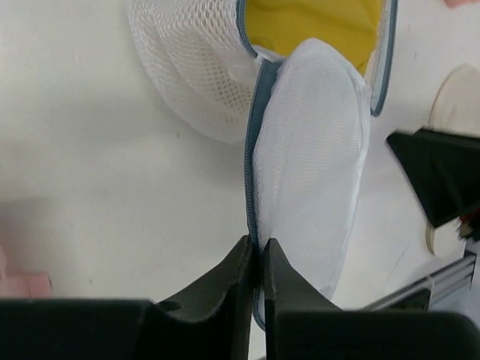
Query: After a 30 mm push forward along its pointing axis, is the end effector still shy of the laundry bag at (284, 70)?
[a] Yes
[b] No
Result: a
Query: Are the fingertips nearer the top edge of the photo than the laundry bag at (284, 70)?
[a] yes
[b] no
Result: b
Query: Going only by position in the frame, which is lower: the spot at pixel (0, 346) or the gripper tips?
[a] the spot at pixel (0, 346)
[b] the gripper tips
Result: a
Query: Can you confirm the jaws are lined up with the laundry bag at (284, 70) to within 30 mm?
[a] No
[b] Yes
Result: a
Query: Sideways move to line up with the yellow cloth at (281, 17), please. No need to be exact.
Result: right: 9 mm
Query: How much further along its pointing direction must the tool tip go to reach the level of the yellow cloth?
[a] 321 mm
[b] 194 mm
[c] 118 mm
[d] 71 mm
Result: b
